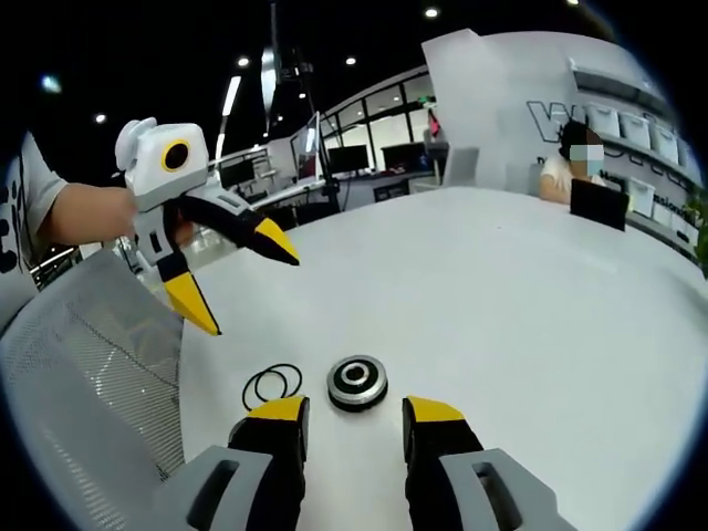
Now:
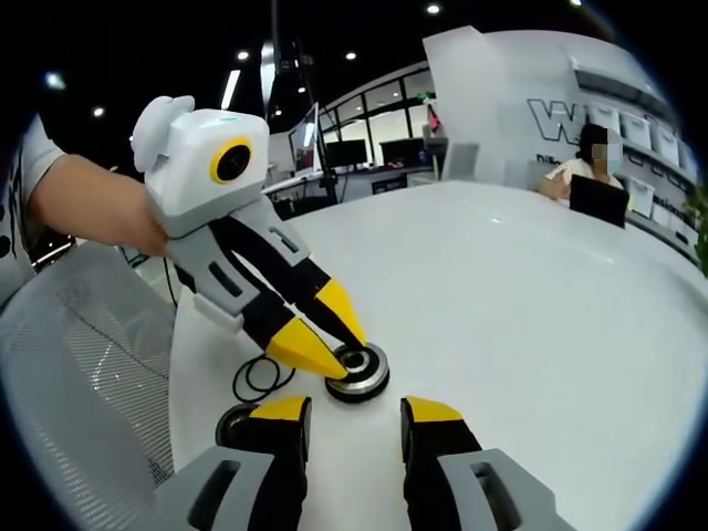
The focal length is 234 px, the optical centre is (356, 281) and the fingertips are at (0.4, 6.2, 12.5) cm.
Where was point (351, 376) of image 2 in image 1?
[352, 388]
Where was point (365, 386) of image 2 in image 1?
[365, 397]
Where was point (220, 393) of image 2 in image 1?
[231, 404]
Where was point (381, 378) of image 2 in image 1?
[380, 389]
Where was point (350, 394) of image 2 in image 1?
[350, 404]
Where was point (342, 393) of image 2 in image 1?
[343, 402]
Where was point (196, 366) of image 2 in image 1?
[206, 377]
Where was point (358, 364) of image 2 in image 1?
[359, 377]
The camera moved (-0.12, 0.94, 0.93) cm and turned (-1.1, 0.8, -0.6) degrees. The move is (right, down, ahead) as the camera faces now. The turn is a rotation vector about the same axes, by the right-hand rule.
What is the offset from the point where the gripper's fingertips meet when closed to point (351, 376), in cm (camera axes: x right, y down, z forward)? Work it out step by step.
Same point in image 1: (352, 388)
Lens distortion: small
With the camera's turn undone = (352, 388) rotated by (1.1, -0.8, 0.6) degrees = (348, 383)
Shift in y = 383 − 376 = 7 px, too small to triangulate
Estimated depth ≈ 13.6 cm
Right of the camera ≈ -0.3 cm
Down from the camera ≈ 5.9 cm
From the fingertips = (right, down, depth) − fingertips = (-0.3, 5.9, 13.6) − (0.4, 6.2, 12.5) = (-0.7, -0.3, 1.1) cm
Is that point where the fingertips would close? maybe
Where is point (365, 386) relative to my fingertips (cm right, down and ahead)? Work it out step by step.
Same point in image 1: (365, 397)
Lens distortion: small
With the camera's turn undone = (365, 397) rotated by (1.1, -0.8, 0.6) degrees = (360, 391)
Shift in x = 360 − 365 = -5 px, too small to triangulate
Estimated depth ≈ 13.1 cm
Right of the camera ≈ 0.5 cm
Down from the camera ≈ 6.4 cm
From the fingertips = (right, down, depth) − fingertips = (0.5, 6.4, 13.1) − (0.4, 6.2, 12.5) = (0.1, 0.2, 0.6) cm
Is that point where the fingertips would close? maybe
